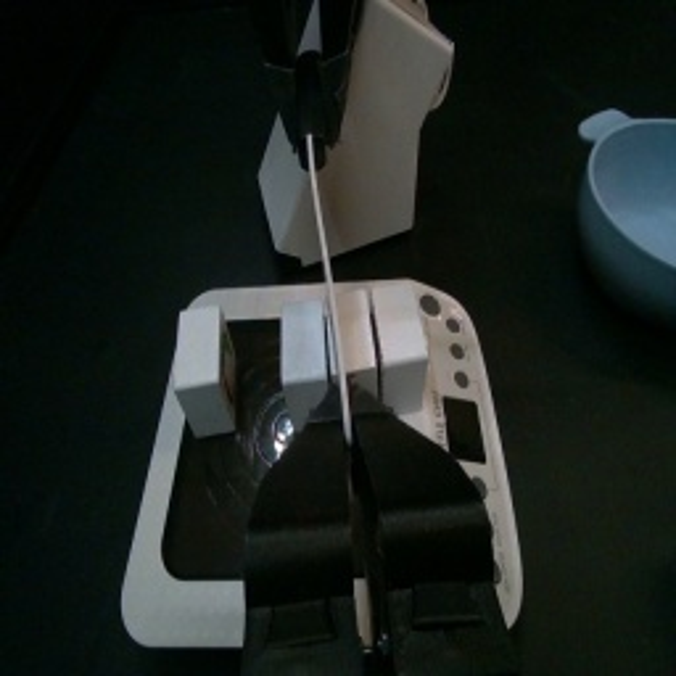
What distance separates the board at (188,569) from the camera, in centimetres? The camera is 17.6 centimetres from the board at (188,569).
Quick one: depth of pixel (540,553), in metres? Depth: 0.186 metres.
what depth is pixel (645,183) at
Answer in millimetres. Estimated at 277 millimetres.
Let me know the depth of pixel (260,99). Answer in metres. I'd say 0.384 metres.
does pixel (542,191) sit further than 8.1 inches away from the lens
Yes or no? yes
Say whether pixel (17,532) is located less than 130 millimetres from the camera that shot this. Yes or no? no
